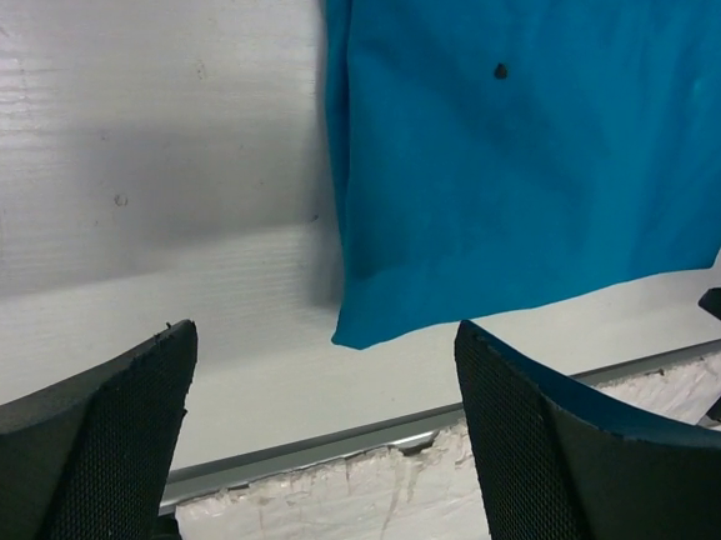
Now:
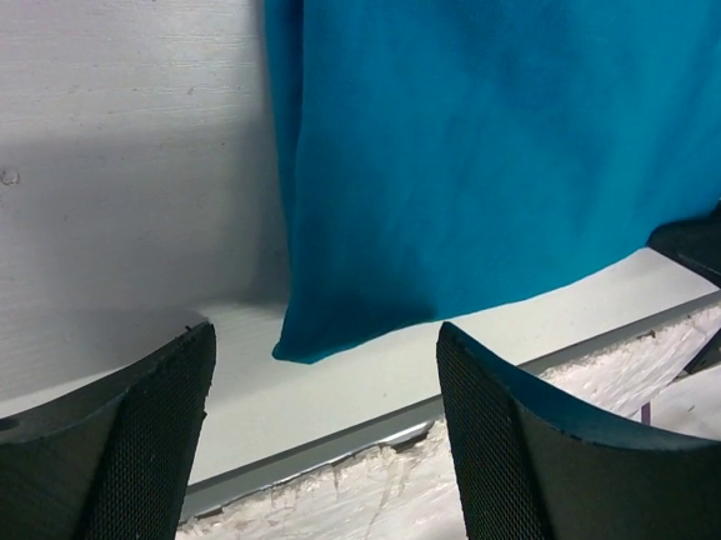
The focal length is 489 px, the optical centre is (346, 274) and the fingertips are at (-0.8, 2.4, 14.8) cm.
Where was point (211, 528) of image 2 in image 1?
[238, 499]
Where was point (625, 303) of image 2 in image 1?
[626, 339]
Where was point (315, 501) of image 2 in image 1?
[329, 491]
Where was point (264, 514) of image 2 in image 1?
[283, 494]
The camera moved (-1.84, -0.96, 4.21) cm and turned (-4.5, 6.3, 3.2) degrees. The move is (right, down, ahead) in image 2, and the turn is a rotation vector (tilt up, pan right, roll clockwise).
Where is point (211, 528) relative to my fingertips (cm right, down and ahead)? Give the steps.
Same point in image 1: (238, 499)
Lens distortion: small
With the camera's turn undone = (238, 499) rotated by (4.5, -6.3, -3.2) degrees = (196, 467)
Disparity in y = 467 − 528 = -61 px
Pixels from centre = 467 − 274 = 193 px
Depth = (focal length × move down − pixels from centre × move ahead) ÷ disparity = (489 × (-0.96) − 193 × 4.21) ÷ (-61) = (-469.44 − 812.53) ÷ (-61) = -1281.97 ÷ (-61) = 21.0 cm
Right of the camera = (x − centre x) × depth ÷ focal length = (211 − 346) × 21.0 ÷ 489 = -5.8 cm
Down from the camera = (y − centre y) × depth ÷ focal length = (528 − 274) × 21.0 ÷ 489 = 10.9 cm
From the fingertips = (right, down, depth) − fingertips = (-5.8, 10.9, 21.0) − (-0.8, 2.4, 14.8) = (-5.0, 8.5, 6.2) cm
Would the fingertips close on that exact spot? no
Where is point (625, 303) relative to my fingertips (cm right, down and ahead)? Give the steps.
Same point in image 1: (626, 339)
Lens distortion: small
With the camera's turn undone = (626, 339) rotated by (4.5, -6.3, -3.2) degrees = (559, 284)
Disparity in x = 559 − 625 = -66 px
Pixels from centre = 559 − 346 = 213 px
Depth = (focal length × move right − pixels from centre × move ahead) ÷ disparity = (489 × (-1.84) − 213 × 4.21) ÷ (-66) = (-899.76 − 896.73) ÷ (-66) = -1796.49 ÷ (-66) = 27.2 cm
Right of the camera = (x − centre x) × depth ÷ focal length = (625 − 346) × 27.2 ÷ 489 = 15.5 cm
Down from the camera = (y − centre y) × depth ÷ focal length = (303 − 274) × 27.2 ÷ 489 = 1.6 cm
From the fingertips = (right, down, depth) − fingertips = (15.5, 1.6, 27.2) − (-0.8, 2.4, 14.8) = (16.3, -0.8, 12.4) cm
Would the fingertips close on that exact spot? no
